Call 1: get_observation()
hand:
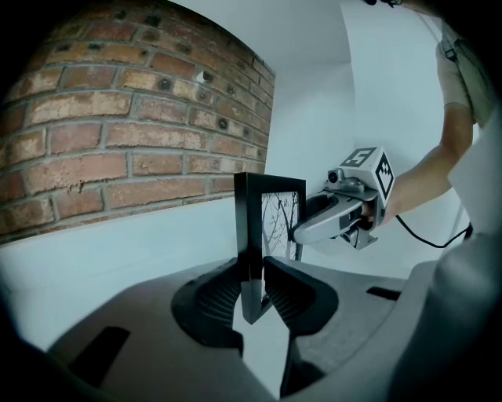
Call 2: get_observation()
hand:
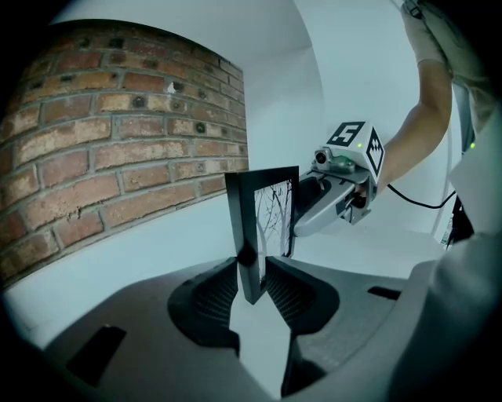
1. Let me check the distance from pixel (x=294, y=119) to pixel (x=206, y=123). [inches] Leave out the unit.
10.5
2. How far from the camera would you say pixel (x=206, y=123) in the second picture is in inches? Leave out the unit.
12.8
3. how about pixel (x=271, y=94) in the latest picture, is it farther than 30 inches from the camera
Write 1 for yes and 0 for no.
0
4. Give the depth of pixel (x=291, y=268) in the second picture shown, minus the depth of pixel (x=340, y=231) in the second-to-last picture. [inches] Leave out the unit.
-1.9
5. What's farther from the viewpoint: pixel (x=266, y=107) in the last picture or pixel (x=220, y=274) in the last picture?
pixel (x=266, y=107) in the last picture
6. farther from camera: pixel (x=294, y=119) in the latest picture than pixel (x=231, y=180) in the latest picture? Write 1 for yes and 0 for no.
1
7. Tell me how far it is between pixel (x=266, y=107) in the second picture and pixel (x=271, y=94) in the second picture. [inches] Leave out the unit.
1.8
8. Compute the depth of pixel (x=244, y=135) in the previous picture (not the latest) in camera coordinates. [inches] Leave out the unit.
15.1
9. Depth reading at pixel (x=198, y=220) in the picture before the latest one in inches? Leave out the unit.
9.2
